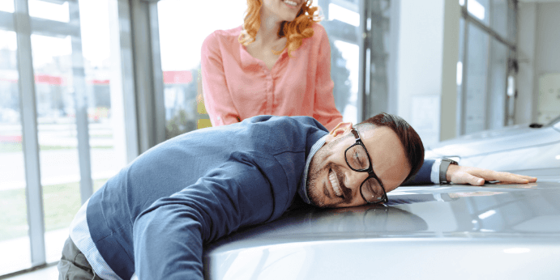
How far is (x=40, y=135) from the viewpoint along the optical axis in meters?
4.51

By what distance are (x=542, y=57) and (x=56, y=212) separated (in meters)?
11.1

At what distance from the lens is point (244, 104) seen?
1.96 meters

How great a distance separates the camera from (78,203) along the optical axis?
5.12 meters

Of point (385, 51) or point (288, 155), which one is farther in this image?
point (385, 51)

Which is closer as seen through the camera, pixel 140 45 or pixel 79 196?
pixel 79 196

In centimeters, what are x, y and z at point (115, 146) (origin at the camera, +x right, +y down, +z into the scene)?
(-198, 7, 599)

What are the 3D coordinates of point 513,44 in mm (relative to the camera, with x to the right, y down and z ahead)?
(5058, -2063, 11096)

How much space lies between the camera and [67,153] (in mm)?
4911

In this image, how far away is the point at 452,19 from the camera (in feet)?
16.1

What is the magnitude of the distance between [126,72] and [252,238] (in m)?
5.61

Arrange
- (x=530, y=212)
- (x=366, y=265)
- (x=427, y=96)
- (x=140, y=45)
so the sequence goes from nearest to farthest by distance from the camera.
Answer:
(x=366, y=265) < (x=530, y=212) < (x=427, y=96) < (x=140, y=45)

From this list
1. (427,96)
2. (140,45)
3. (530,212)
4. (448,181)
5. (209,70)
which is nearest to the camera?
(530,212)

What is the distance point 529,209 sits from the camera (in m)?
0.92

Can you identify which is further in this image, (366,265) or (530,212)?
(530,212)

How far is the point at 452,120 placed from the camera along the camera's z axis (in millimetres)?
4969

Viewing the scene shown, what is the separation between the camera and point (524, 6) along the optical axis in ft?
37.4

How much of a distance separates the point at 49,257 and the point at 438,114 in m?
3.94

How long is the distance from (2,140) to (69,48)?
113 cm

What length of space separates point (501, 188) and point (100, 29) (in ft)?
16.6

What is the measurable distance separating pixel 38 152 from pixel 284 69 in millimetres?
3372

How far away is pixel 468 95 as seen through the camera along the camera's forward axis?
7.21 meters

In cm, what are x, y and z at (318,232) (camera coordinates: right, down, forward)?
(7, 16, 85)
